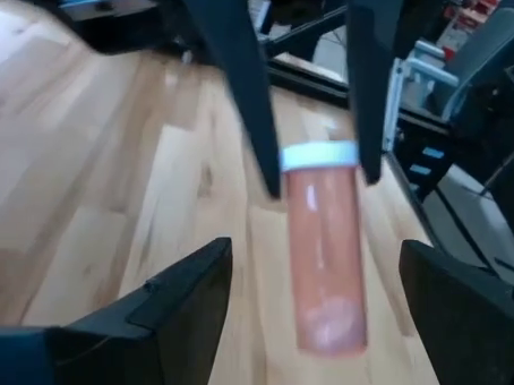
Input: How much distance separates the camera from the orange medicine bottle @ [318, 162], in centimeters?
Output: 10.8 centimeters
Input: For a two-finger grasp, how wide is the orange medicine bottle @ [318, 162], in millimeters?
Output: 22 millimeters
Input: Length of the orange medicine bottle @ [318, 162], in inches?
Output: 2.5 inches
